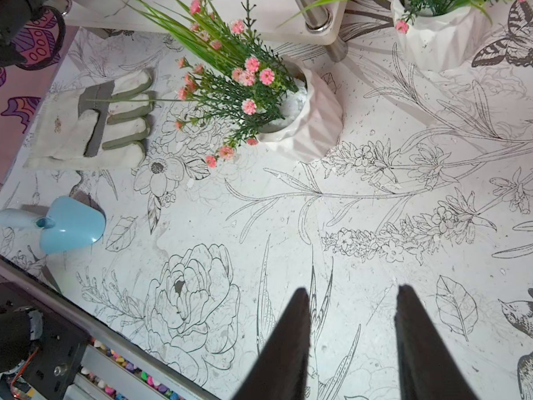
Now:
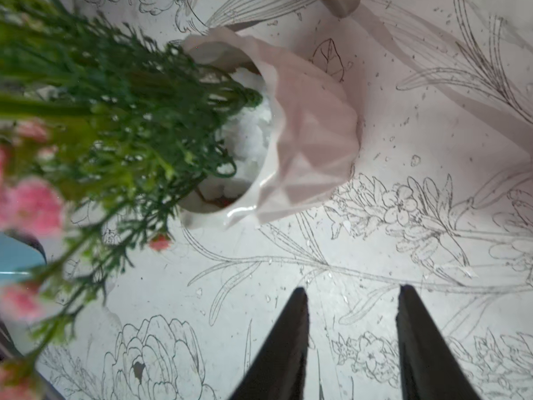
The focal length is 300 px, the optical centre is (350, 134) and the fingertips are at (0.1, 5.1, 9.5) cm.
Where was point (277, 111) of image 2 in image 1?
[309, 88]
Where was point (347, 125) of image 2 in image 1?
[338, 112]
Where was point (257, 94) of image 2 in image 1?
[296, 87]
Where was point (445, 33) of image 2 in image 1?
[388, 71]
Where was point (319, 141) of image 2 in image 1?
[326, 110]
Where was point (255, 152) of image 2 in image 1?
[294, 113]
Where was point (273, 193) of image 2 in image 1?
[304, 126]
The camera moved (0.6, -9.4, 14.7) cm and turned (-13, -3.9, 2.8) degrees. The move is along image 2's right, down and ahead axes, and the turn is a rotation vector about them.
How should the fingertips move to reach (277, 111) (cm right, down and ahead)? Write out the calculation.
Match in image 1: (309, 88)
Lens distortion: small
With the camera's turn undone = (309, 88) rotated by (13, 3.9, -2.8) degrees = (324, 17)
Parallax in y = 17 - 111 = -94 px
Pixels from centre = 17 - 134 = -117 px
Depth = (focal length * move down - pixels from centre * move ahead) / parallax = (300 * (-9.4) - (-117) * 14.7) / (-94) = (-2820 - (-1719.9)) / (-94) = -1100.1 / (-94) = 11.7 cm
Right of the camera = (x - centre x) * depth / focal length = (277 - 350) * 11.7 / 300 = -2.8 cm
Down from the camera = (y - centre y) * depth / focal length = (111 - 134) * 11.7 / 300 = -0.9 cm
Offset = (right, down, depth) - fingertips = (-2.8, -0.9, 11.7) - (0.1, 5.1, 9.5) = (-2.9, -6.0, 2.2) cm
Would closing now pinch that exact spot? no
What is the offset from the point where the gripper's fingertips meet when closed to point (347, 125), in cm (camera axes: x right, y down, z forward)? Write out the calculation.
Match in image 1: (338, 112)
Lens distortion: small
With the camera's turn undone = (338, 112) rotated by (13, 3.9, -2.8) degrees = (356, 41)
Parallax in y = 41 - 125 = -84 px
Pixels from centre = 41 - 134 = -93 px
Depth = (focal length * move down - pixels from centre * move ahead) / parallax = (300 * (-9.4) - (-93) * 14.7) / (-84) = (-2820 - (-1367.1)) / (-84) = -1452.9 / (-84) = 17.3 cm
Right of the camera = (x - centre x) * depth / focal length = (347 - 350) * 17.3 / 300 = -0.2 cm
Down from the camera = (y - centre y) * depth / focal length = (125 - 134) * 17.3 / 300 = -0.5 cm
Offset = (right, down, depth) - fingertips = (-0.2, -0.5, 17.3) - (0.1, 5.1, 9.5) = (-0.3, -5.6, 7.8) cm
Would closing now pinch that exact spot? no
